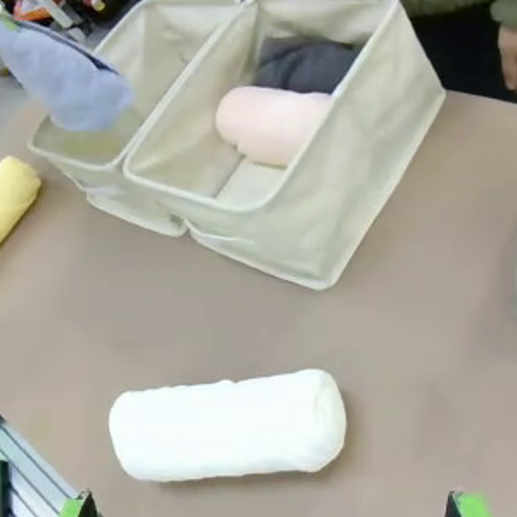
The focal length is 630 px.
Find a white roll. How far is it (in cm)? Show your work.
Location: (267, 424)
Endpoints: (224, 381), (231, 476)
Size in pixels = √((231 − 224)² + (476 − 381)²) = 95 px
Actual size ≈ 8.3 cm
Depth = focal length × actual size / size in pixels = 630 × 8.3 / 95 = 55.0 cm
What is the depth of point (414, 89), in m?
0.602
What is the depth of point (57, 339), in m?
0.791
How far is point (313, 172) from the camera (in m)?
0.537
